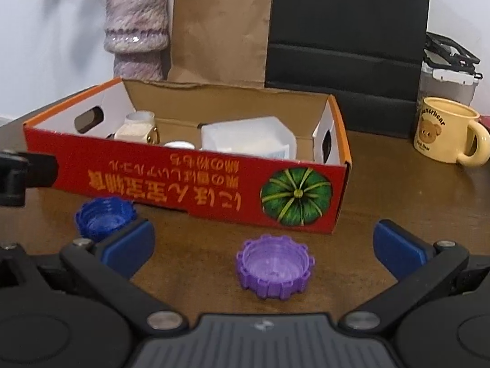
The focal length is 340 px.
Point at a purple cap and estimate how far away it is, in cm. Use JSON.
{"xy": [273, 266], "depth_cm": 22.2}
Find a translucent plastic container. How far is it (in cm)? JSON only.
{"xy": [265, 137], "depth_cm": 33.7}
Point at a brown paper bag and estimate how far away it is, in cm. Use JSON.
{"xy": [222, 4], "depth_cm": 57.9}
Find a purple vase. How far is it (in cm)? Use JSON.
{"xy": [137, 11], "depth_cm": 56.0}
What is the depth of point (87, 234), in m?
0.238
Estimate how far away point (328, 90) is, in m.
0.543
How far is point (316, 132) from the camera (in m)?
0.486
